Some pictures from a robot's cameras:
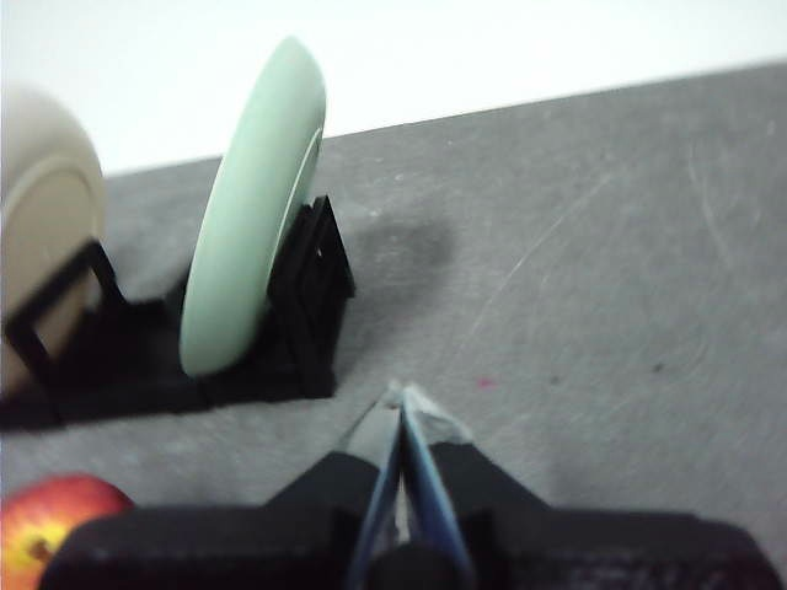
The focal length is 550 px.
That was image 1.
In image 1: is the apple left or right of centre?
left
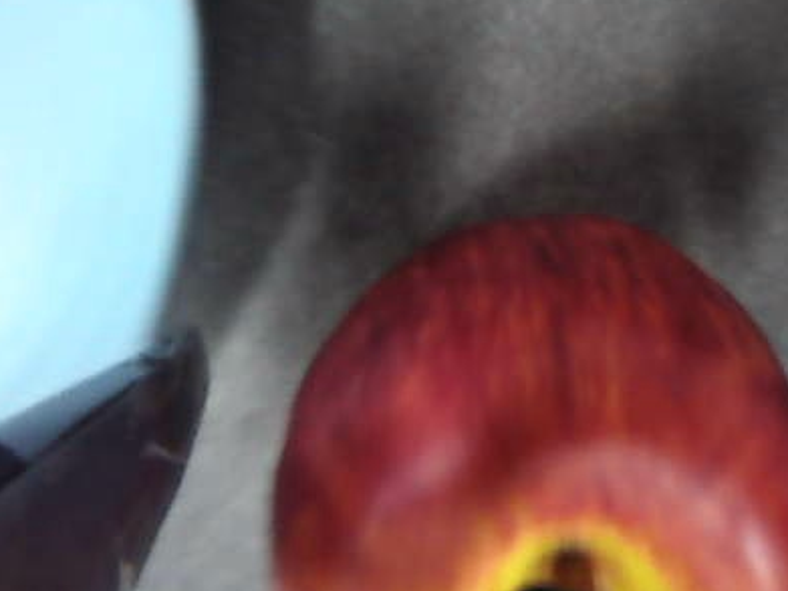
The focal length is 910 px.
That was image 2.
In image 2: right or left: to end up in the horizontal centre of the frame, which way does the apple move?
left
